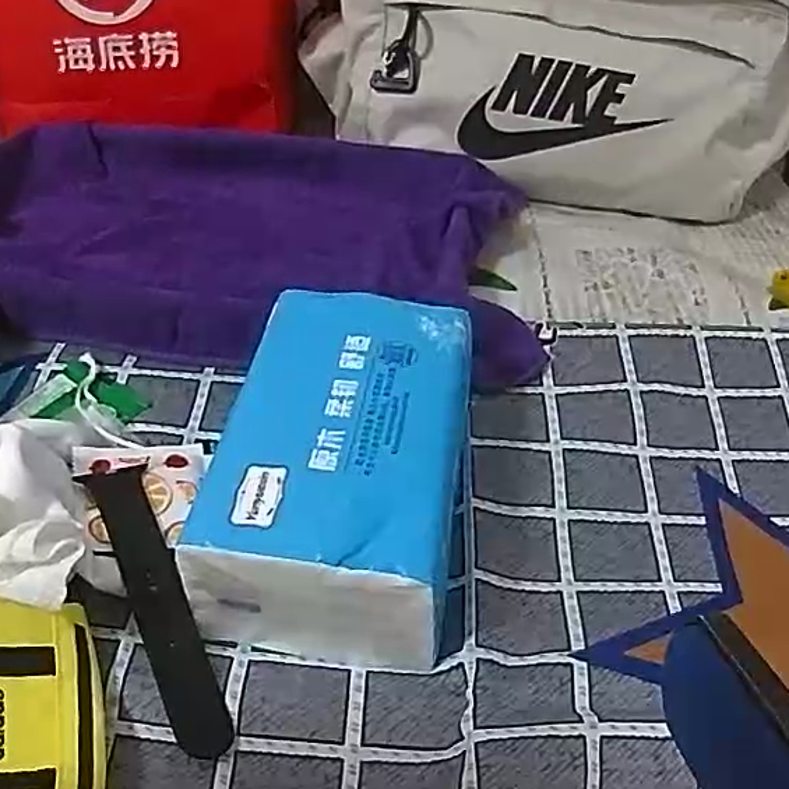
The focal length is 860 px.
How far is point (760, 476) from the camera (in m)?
0.36
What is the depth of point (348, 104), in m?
0.60
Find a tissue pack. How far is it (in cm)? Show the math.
Position in the image: (320, 520)
Endpoints: (211, 461), (458, 489)
Size in pixels = √((458 - 211)² + (489 - 461)²) = 249 px
True size ≈ 8.9 cm
Distance from the camera = focal length · true size / size in pixels = 860 · 8.9 / 249 = 30.7 cm
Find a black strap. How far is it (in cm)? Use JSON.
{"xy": [196, 710], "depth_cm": 27.9}
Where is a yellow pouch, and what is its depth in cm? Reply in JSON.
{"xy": [9, 778], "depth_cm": 24.6}
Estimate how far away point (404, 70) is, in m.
0.56
